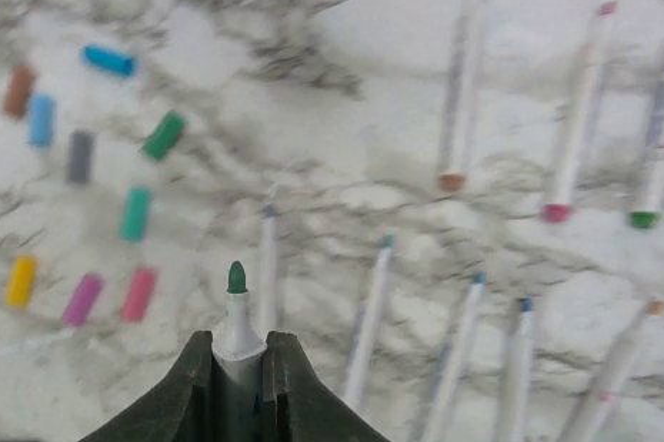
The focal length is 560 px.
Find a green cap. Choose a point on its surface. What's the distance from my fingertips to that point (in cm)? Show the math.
Where the fingertips would meet: pixel (245, 342), depth: about 14.9 cm
Green cap: pixel (169, 131), depth: about 32.7 cm
Ahead = object depth - fingertip depth = 32.7 - 14.9 = 17.8 cm
Right of the fingertips: about -5.2 cm
Down from the fingertips: about -10.1 cm
Distance = sqrt(ahead^2 + right^2 + down^2) = sqrt(17.8^2 + (-5.2)^2 + (-10.1)^2) = 21.1 cm
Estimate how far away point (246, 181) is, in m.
0.321
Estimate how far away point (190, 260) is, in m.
0.326
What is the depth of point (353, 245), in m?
0.308
